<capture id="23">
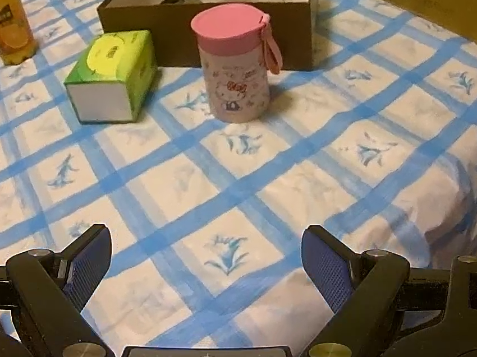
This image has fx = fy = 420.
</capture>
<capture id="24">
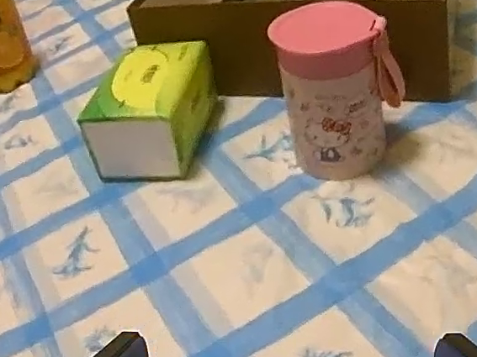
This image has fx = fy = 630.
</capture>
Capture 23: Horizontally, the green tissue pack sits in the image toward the left.
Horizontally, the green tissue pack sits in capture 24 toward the left.
